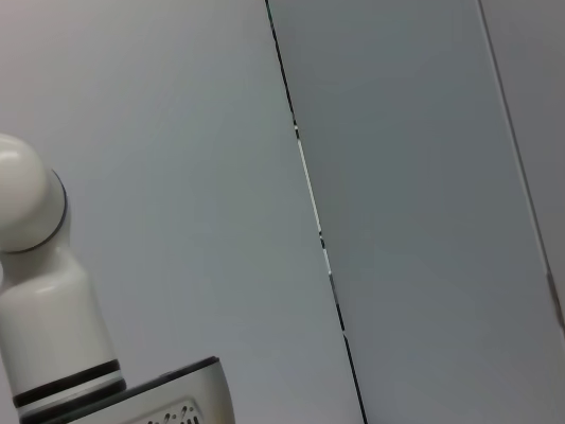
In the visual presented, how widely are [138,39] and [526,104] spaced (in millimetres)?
528

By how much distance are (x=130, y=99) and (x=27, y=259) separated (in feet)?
1.617

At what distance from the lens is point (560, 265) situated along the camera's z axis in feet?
1.767

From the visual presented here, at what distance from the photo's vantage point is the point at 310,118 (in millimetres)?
885

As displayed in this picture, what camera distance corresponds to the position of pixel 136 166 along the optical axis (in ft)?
2.734

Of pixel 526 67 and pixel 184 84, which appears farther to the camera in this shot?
pixel 184 84

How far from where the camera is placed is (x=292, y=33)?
88.8 cm

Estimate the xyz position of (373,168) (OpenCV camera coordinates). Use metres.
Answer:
(0.109, -0.053, 0.765)

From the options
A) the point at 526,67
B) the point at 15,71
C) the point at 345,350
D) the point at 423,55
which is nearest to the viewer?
the point at 526,67

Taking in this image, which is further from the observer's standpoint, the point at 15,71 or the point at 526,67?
the point at 15,71

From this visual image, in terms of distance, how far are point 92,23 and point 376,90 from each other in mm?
388

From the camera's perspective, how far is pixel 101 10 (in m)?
0.845

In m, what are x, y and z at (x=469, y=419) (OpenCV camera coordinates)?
(0.197, 0.219, 0.691)

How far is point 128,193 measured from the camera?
2.708 feet

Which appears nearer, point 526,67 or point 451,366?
point 526,67

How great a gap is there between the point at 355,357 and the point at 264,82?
40.9 centimetres

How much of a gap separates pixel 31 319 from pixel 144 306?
448 mm

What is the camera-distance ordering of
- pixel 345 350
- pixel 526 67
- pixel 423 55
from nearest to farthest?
pixel 526 67, pixel 423 55, pixel 345 350

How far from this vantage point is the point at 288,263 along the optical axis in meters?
0.896

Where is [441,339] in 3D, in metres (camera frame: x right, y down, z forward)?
(0.173, 0.139, 0.708)

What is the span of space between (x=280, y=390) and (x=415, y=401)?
0.185 m

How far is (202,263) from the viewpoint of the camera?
85.1 centimetres

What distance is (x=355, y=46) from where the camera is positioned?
752 mm
